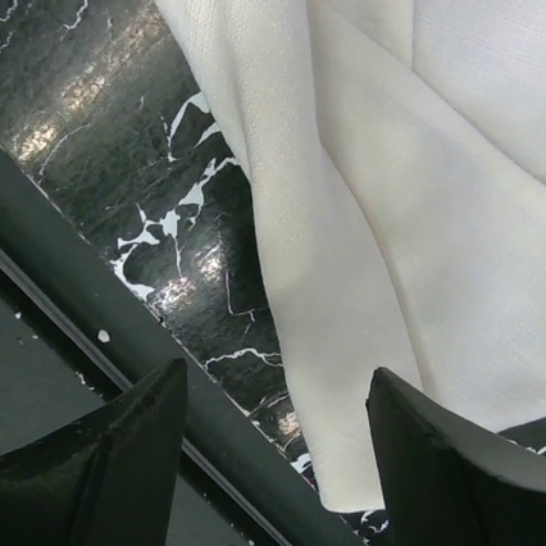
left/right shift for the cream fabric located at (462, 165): 61 mm right.
